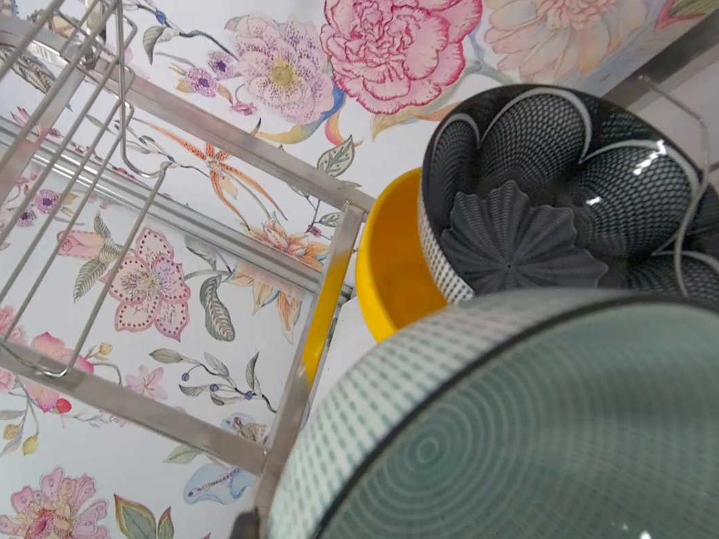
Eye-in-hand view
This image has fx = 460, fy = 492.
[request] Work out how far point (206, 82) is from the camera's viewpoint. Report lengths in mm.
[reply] 492 mm
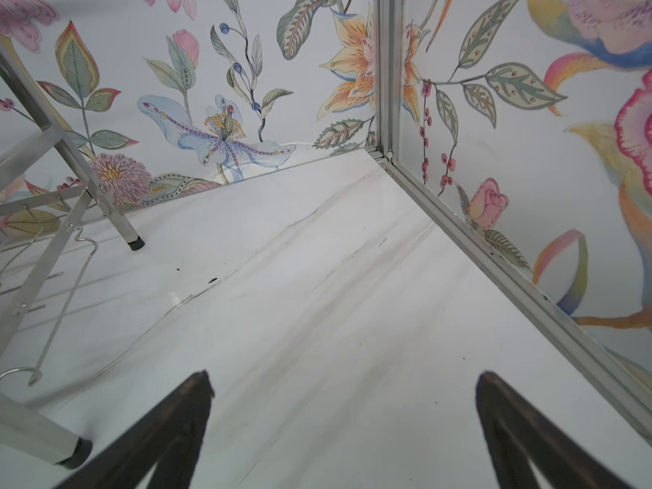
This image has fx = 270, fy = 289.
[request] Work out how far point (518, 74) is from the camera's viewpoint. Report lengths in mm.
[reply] 245 mm
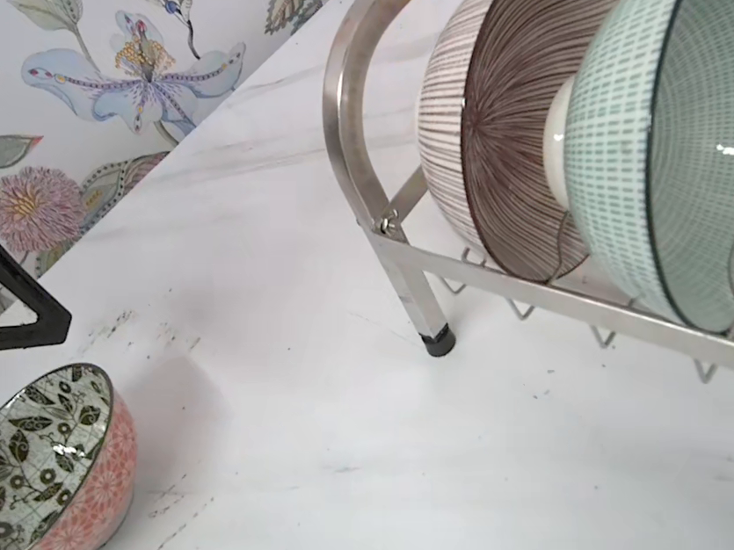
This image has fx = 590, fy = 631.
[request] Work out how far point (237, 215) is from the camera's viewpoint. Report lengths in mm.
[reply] 493 mm
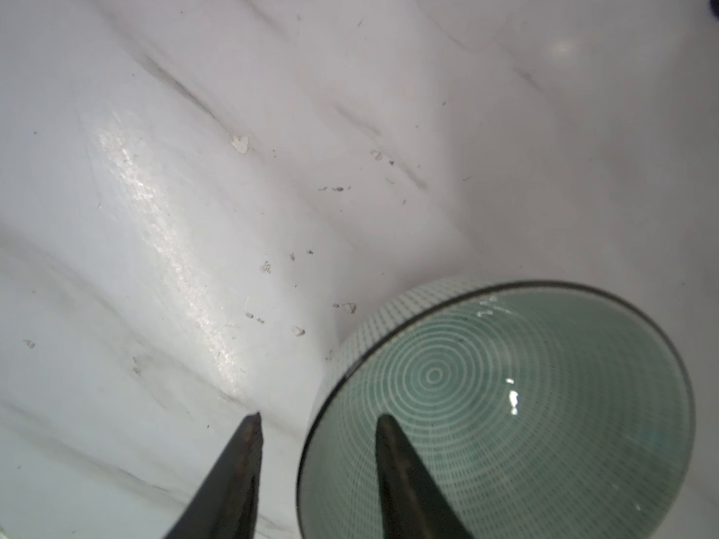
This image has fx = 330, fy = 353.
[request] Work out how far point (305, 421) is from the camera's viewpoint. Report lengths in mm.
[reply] 154 mm
